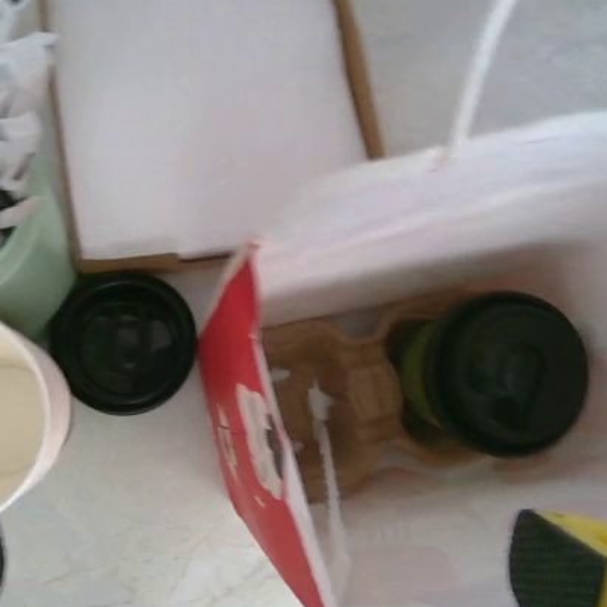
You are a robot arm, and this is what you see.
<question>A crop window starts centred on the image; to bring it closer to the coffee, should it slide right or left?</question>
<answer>right</answer>
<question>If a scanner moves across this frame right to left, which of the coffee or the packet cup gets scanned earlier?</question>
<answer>the coffee</answer>
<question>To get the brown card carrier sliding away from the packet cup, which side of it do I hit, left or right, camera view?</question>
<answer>left</answer>
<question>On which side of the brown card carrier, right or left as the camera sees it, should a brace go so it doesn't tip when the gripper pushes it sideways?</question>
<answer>right</answer>
